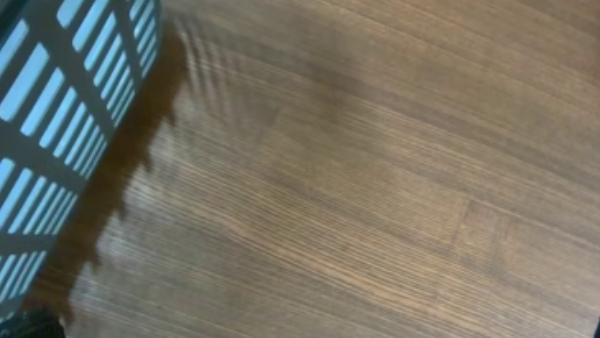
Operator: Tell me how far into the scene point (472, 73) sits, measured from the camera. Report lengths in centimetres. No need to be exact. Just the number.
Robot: 43
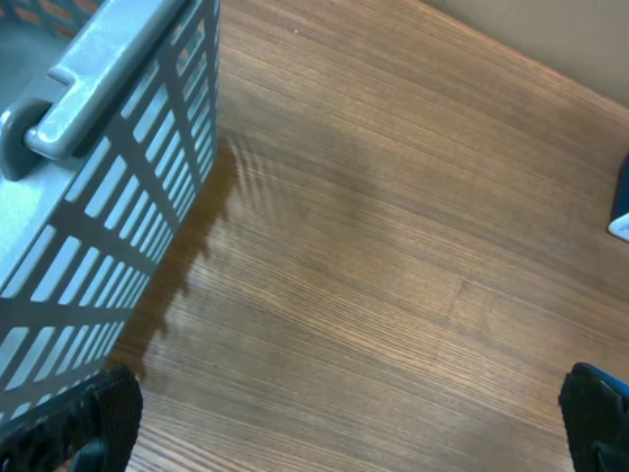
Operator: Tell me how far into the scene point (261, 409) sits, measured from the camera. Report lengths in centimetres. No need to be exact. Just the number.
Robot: 36
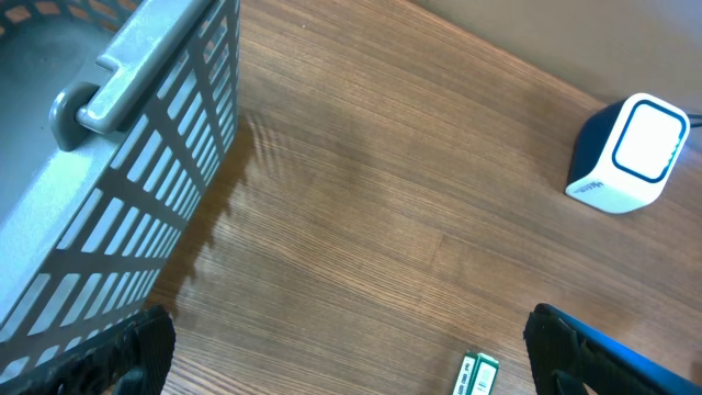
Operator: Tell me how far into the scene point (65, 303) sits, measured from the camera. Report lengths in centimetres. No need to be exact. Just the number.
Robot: 15
